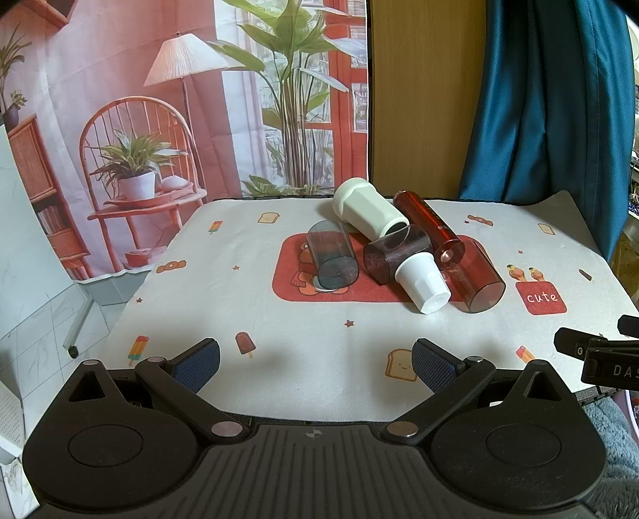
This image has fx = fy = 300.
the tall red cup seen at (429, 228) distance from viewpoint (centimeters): 45.8
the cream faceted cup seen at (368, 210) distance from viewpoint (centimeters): 48.1
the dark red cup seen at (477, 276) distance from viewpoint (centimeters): 36.2
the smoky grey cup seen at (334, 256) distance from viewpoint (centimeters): 40.2
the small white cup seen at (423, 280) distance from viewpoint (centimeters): 36.9
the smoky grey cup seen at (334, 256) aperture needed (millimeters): 57
